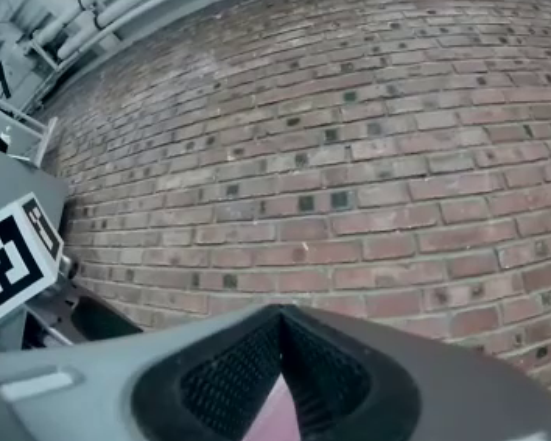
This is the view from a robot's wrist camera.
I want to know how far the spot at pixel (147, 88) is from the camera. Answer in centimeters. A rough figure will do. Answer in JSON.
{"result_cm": 90}
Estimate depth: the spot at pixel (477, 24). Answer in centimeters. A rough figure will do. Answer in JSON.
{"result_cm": 48}
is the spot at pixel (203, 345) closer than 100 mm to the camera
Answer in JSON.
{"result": true}
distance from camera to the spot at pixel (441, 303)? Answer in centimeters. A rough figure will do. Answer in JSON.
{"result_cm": 41}
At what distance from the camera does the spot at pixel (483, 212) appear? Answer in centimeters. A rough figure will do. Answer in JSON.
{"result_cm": 41}
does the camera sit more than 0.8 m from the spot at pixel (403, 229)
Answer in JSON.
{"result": false}
